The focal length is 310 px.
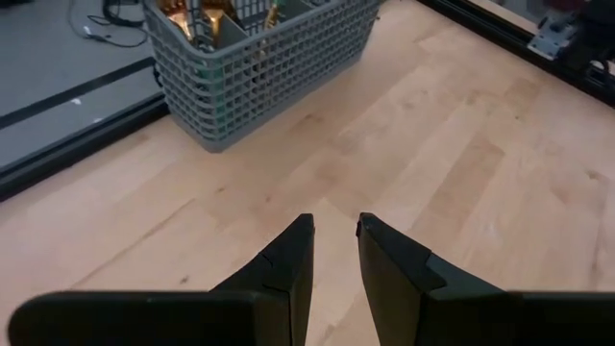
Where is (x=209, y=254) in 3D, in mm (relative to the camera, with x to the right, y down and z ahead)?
(-92, 72, 285)

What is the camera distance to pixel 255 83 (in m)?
0.32

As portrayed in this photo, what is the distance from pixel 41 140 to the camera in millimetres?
1252

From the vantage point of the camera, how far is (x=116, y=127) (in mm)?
332

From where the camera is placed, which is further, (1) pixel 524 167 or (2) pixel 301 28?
(1) pixel 524 167

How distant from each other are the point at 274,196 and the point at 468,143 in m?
0.28

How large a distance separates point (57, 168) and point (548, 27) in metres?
0.86

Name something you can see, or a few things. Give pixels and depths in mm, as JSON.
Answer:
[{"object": "basket", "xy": [259, 77], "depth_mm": 327}]

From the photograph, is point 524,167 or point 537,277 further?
point 524,167

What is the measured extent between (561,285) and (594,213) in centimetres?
13.6

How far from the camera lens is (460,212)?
1.185ft

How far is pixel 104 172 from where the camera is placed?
31.6 centimetres

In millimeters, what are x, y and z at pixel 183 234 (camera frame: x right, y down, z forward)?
(-120, 55, 293)

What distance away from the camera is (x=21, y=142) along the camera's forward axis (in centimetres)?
123.5

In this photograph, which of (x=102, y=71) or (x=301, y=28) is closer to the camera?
(x=301, y=28)

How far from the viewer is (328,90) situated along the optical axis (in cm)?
44.7

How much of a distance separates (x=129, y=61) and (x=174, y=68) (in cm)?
158.7

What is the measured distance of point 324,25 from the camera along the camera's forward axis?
35.0 centimetres
